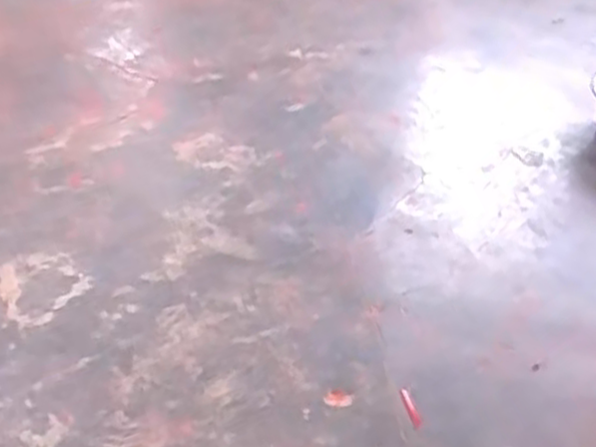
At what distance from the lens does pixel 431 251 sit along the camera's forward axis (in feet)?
4.21

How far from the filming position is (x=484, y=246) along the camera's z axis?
1.31 m

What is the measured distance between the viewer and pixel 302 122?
1.53 metres

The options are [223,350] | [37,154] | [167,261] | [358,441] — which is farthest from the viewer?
[37,154]

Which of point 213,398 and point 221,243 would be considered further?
point 221,243

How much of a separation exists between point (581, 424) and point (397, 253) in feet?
1.24

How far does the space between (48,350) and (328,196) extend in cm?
52.5

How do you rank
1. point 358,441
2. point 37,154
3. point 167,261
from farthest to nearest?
point 37,154
point 167,261
point 358,441

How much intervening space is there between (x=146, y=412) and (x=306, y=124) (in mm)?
696

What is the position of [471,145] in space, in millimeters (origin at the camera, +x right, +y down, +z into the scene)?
(341, -154, 1547)

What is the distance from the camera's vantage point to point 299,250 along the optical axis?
4.106 feet

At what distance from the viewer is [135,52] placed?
1.86m

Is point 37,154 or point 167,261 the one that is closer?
point 167,261

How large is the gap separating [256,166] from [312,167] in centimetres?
10.4

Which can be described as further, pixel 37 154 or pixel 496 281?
pixel 37 154

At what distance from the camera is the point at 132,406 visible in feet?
3.33

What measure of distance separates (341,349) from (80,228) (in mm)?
509

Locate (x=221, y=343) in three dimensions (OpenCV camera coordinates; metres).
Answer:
(-0.108, 0.168, 1.103)

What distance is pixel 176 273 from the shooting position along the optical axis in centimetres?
122.9

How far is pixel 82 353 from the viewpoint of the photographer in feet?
3.57

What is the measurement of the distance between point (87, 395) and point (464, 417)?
1.593 ft

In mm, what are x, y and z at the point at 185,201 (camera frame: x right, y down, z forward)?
(-197, -39, 1369)

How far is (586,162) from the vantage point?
1527mm
